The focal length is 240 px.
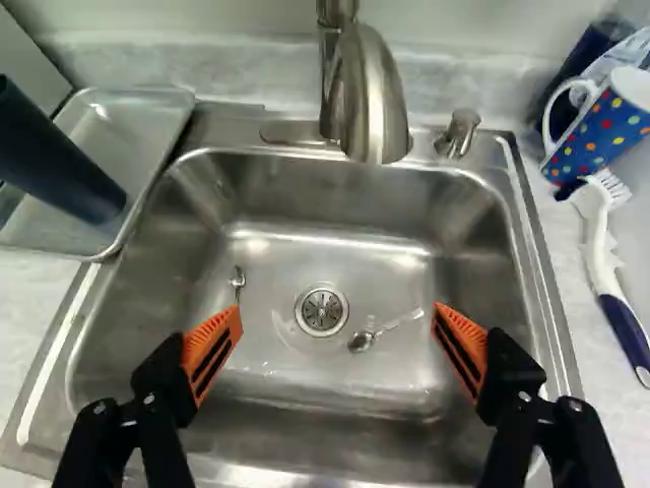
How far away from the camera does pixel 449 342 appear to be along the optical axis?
0.506 feet

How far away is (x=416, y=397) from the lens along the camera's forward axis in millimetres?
435

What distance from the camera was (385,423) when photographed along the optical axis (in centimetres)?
40.0

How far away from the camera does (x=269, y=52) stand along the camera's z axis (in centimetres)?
38.1

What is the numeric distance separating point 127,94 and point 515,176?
68.7cm

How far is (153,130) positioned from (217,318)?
43.3cm

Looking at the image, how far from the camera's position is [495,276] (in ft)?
1.18

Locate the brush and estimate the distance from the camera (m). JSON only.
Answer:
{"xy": [600, 245], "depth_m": 0.309}

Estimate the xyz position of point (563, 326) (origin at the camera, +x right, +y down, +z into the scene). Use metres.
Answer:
(0.277, 0.089, 0.288)

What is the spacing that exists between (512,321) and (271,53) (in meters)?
0.53

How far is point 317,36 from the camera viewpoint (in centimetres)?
37.1

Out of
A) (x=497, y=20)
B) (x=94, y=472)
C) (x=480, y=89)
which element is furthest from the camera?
(x=480, y=89)

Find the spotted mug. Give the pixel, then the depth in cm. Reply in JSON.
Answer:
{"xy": [606, 127], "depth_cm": 28.3}

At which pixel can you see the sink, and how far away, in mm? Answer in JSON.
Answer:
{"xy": [305, 207], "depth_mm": 500}

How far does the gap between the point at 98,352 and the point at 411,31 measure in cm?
60.8

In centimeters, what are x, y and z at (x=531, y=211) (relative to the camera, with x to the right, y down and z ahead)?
(29.3, -6.1, 35.7)

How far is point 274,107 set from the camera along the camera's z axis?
1.461 feet

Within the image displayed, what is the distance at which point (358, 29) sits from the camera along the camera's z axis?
178mm

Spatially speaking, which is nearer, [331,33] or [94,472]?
[94,472]

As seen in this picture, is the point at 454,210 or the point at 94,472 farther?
the point at 454,210
